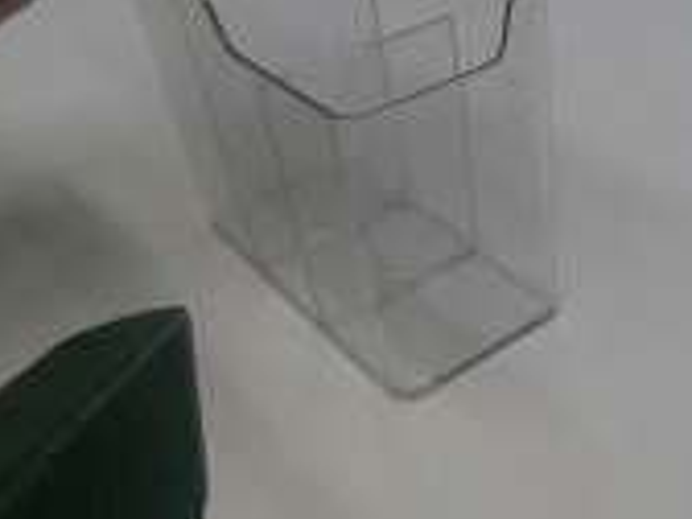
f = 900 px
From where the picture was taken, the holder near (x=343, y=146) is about 19.5 centimetres away.
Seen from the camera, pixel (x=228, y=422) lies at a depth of 25.1 centimetres.
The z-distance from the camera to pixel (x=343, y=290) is 23.5 centimetres.
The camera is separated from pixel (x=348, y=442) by 23.7 centimetres.
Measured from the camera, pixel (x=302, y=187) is 22.6 centimetres away.
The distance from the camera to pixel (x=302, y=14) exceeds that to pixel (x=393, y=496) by 5.4 centimetres.
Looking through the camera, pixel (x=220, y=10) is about 26.0 centimetres away.
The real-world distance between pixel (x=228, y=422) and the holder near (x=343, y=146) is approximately 9.4 centimetres.
